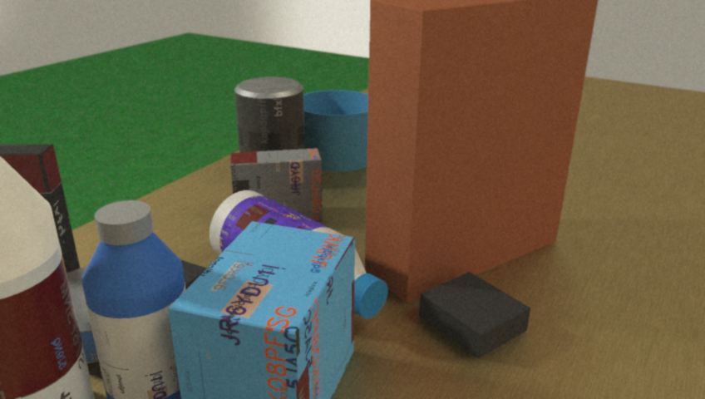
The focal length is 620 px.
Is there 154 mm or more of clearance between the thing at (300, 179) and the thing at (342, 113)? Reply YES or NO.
NO.

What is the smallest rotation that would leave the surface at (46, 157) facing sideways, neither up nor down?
0 deg.

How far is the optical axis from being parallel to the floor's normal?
64 deg.

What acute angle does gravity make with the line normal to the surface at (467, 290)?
0 deg.

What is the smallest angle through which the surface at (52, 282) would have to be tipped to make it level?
90 deg.

